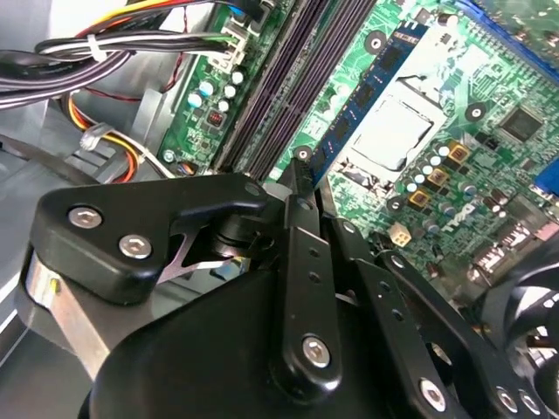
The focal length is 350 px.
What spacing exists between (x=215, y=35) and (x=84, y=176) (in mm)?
89

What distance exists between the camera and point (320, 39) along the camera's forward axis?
18.2 cm

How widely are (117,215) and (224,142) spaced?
0.140 m

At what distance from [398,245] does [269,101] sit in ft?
0.466

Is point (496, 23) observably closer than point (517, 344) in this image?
Yes

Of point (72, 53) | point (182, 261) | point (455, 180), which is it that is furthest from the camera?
point (455, 180)

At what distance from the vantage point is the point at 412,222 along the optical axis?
0.806 ft

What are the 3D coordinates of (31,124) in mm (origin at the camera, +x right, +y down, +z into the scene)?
(-119, -40, 164)

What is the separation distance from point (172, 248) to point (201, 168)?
13.5 cm

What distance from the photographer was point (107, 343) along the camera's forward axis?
0.064 meters

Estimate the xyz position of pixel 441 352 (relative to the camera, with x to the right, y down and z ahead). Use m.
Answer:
(0.049, 0.044, 0.103)

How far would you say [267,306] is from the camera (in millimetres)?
80

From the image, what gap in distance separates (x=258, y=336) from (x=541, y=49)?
0.613 feet

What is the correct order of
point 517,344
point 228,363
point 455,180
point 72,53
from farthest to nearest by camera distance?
point 455,180 → point 517,344 → point 72,53 → point 228,363

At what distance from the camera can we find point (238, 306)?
76 mm

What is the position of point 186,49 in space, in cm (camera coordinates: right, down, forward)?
(-4.0, -6.8, 14.8)

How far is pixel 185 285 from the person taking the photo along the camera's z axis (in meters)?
0.295

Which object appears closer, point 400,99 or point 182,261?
point 182,261

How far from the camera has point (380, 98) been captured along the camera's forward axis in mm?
137

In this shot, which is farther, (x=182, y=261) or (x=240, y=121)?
(x=240, y=121)

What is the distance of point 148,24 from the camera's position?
5.54 inches

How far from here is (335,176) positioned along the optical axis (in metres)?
0.226

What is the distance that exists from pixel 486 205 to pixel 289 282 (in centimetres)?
20.9
